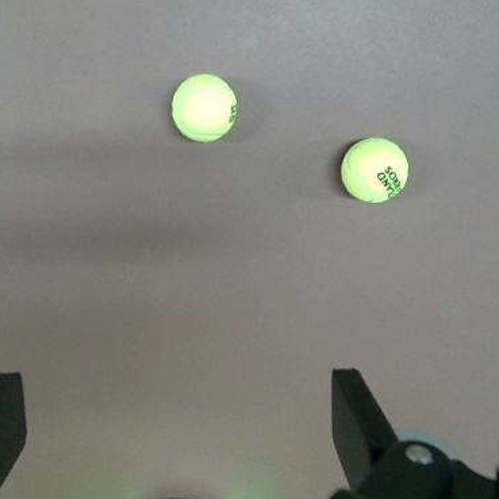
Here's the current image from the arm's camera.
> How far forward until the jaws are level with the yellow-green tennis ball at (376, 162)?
Approx. 14.3 inches.
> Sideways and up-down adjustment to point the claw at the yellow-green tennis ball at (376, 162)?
Right 7.0 inches, up 1.7 inches.
